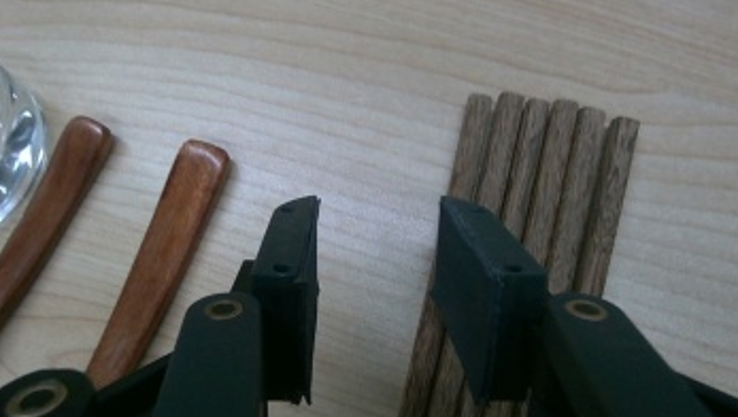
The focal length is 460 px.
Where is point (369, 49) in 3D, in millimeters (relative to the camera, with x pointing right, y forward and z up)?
(0, 148, 51)

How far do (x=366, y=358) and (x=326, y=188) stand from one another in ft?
0.161

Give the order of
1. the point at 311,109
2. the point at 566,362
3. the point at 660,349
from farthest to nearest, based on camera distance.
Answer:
the point at 311,109, the point at 660,349, the point at 566,362

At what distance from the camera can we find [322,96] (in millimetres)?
144

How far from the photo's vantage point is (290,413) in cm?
12.1

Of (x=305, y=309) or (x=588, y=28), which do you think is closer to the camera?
(x=305, y=309)

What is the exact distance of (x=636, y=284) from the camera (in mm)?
126

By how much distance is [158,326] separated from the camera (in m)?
0.127

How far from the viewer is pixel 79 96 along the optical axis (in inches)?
5.82

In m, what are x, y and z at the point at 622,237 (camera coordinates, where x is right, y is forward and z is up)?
(0.068, 0.129, -0.008)

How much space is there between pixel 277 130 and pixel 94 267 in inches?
2.69

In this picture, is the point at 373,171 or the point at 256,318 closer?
the point at 256,318

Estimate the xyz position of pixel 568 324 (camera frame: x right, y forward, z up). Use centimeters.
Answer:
(2.8, 6.7, -1.6)

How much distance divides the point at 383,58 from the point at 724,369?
0.405ft

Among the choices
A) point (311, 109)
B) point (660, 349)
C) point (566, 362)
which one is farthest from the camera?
point (311, 109)

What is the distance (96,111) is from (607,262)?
6.28 inches

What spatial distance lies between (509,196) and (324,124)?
5.8 cm

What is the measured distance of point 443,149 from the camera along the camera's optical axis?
0.138m

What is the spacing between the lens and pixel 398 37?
0.148 m

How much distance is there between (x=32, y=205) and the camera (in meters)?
0.133

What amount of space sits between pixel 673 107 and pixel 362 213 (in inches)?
3.74

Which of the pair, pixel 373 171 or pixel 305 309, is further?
pixel 373 171

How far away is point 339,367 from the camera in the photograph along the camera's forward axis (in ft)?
0.405
